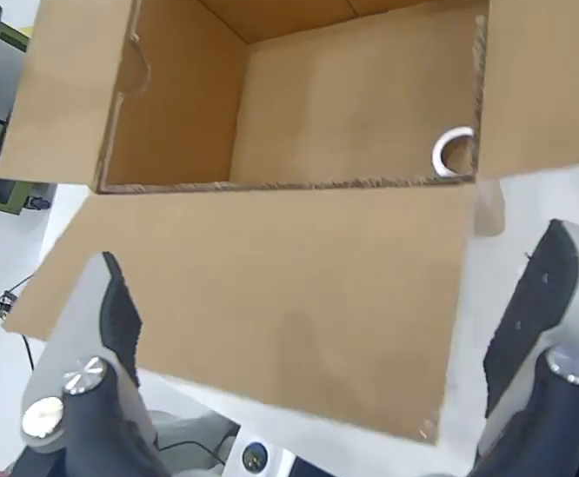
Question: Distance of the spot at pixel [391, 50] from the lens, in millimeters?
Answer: Approx. 396 mm

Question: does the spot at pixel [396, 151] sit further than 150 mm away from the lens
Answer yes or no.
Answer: Yes

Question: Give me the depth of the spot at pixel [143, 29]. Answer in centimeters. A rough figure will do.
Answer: Approx. 38 cm

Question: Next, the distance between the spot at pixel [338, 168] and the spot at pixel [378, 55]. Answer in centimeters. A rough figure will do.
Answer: Approx. 12 cm

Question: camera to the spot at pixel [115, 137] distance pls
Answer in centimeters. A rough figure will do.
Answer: Approx. 37 cm

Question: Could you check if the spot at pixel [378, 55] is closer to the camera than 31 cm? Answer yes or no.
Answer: No

